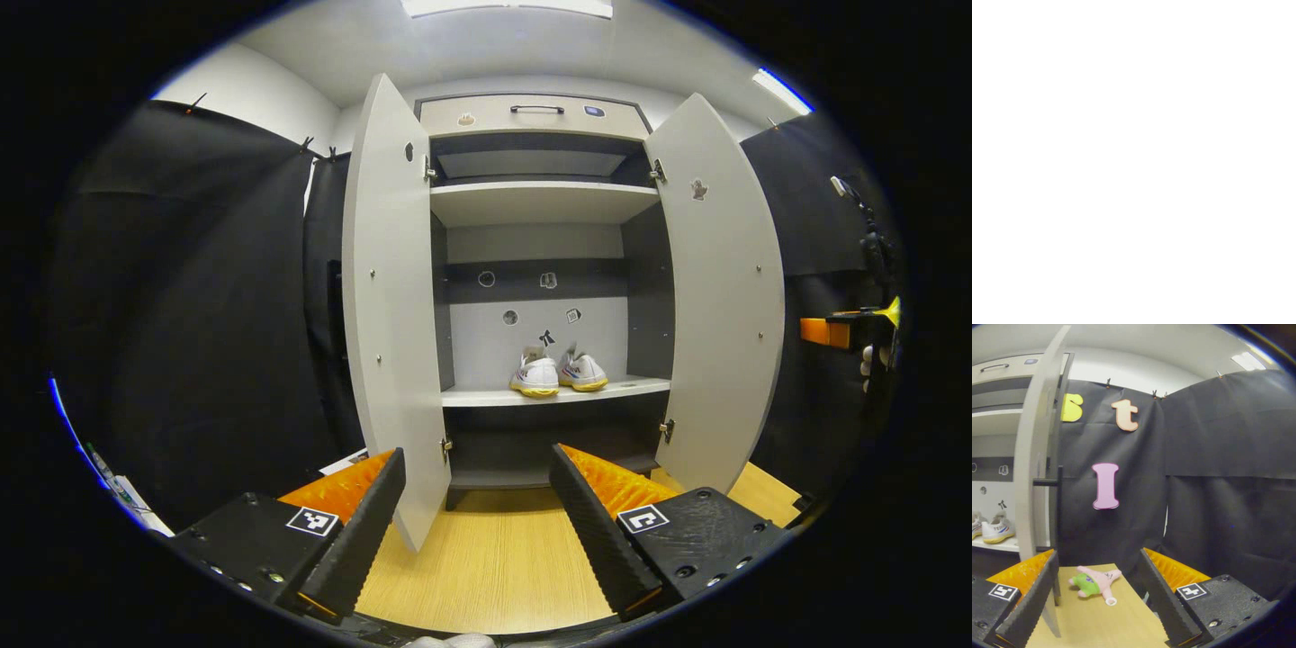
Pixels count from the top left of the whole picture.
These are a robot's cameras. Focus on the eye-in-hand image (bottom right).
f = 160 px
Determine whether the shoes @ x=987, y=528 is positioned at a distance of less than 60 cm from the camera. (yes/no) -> Yes
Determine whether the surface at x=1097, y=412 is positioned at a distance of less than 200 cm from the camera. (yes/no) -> Yes
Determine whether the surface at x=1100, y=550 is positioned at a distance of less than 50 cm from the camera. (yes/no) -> No
